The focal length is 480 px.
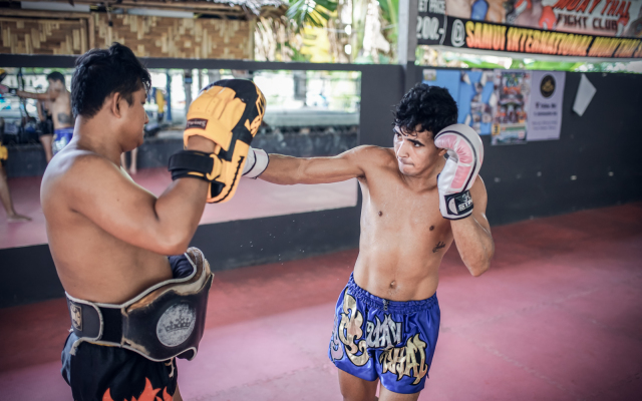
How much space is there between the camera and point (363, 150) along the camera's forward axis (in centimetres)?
216

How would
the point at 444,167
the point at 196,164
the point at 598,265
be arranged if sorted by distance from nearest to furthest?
1. the point at 196,164
2. the point at 444,167
3. the point at 598,265

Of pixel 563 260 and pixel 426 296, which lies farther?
pixel 563 260

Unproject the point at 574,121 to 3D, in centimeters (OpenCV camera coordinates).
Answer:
(352, -110, 669)

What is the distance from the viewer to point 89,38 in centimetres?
834

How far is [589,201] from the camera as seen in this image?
720cm

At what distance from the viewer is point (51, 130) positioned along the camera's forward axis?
239 inches

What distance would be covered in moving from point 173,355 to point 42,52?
8.27m

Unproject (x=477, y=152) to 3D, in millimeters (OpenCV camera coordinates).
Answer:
(543, -165, 1663)

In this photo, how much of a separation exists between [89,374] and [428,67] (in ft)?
15.2

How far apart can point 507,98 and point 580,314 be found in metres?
3.04

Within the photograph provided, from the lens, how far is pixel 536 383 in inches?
111

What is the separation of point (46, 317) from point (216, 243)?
4.76ft

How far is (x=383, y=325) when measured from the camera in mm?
1958

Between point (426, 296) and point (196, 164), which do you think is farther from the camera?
point (426, 296)

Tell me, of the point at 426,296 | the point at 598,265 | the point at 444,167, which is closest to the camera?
the point at 444,167

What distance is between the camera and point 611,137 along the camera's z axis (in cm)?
718

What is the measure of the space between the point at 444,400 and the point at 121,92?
7.49ft

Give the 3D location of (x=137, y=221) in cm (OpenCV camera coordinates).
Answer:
(-45, 5, 118)

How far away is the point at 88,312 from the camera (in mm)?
1383

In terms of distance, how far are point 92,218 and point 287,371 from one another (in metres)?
1.98

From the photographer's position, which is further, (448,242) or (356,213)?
(356,213)

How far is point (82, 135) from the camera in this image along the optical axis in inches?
53.2
